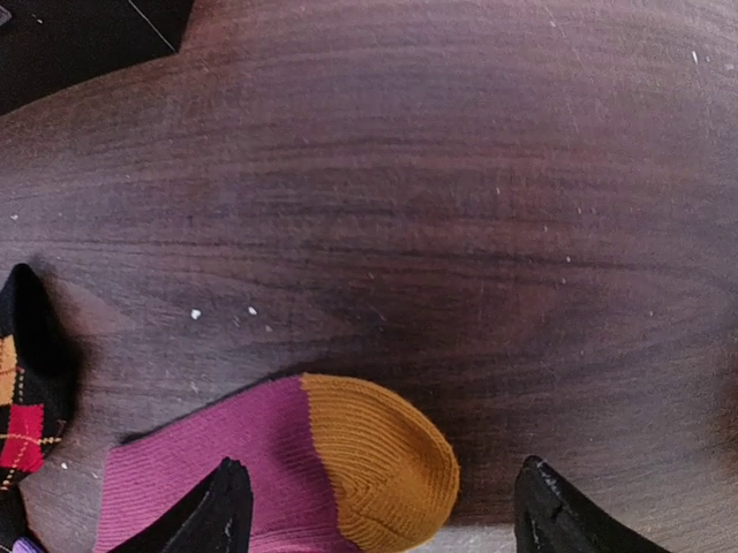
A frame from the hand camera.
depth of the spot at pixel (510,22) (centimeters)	12
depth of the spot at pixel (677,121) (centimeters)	11
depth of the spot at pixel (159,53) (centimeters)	13
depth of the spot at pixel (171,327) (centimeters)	12
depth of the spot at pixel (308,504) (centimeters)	11
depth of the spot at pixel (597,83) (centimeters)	12
